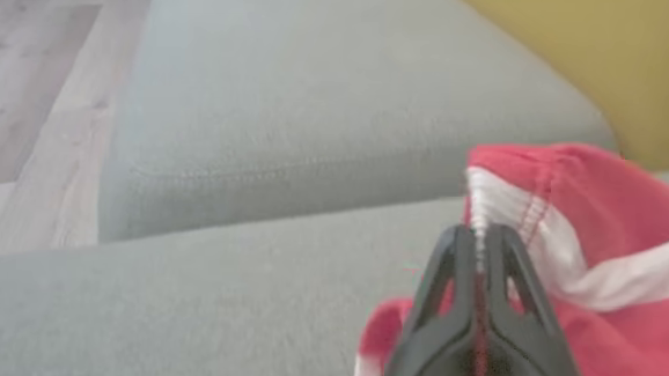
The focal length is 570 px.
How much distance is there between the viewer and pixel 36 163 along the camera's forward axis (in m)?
1.256

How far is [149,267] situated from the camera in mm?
382

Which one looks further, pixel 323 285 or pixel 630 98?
pixel 630 98

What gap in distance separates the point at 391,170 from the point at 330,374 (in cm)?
30.9

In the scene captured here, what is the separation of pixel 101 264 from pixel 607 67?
609mm

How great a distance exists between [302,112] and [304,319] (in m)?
0.316

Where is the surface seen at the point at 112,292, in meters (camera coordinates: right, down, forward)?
(-0.124, 0.060, 0.364)

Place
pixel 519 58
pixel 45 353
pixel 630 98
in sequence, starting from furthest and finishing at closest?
pixel 519 58
pixel 630 98
pixel 45 353

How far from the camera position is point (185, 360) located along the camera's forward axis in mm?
305

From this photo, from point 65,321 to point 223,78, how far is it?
1.235 ft

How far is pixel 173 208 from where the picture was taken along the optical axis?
0.550 m

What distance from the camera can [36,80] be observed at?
5.334 feet

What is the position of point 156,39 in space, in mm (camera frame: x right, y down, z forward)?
(-227, -196, 825)

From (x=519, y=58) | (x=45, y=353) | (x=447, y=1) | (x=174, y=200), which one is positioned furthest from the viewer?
(x=447, y=1)

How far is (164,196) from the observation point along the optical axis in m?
0.552

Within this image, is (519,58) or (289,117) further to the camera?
(519,58)

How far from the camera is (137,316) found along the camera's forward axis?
34.1 cm

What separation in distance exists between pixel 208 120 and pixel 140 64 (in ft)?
0.742

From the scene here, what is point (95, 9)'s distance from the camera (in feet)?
7.053

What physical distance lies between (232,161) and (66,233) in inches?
23.95

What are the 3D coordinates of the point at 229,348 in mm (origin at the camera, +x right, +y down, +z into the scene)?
(-51, 82, 308)

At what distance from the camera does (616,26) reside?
658mm

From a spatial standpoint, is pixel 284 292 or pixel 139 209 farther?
pixel 139 209
